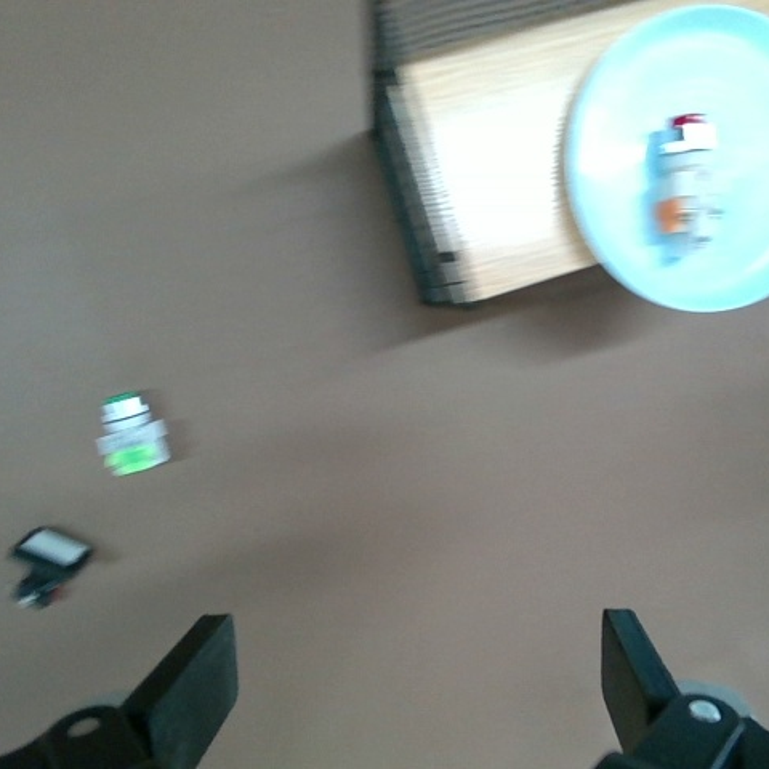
Q: how much do we translate the arm in the plane normal to the approach direction to target the white bottle located at (684, 181)
Use cm.
A: You'd go 14.8 cm to the right and 17.2 cm up.
Q: Move the jaws to point at the plate located at (761, 98): how far each way (cm)?
A: Jog 20.7 cm to the right and 23.2 cm up.
Q: Question for the scene: gripper goes 19 cm ahead in its facing direction — is the white bottle located at (684, 181) still beyond it? (Y/N)
A: Y
Q: How far in front of the end effector tip, along its axis, is the plate located at (761, 98) (cm)?
A: 26.1 cm or so.
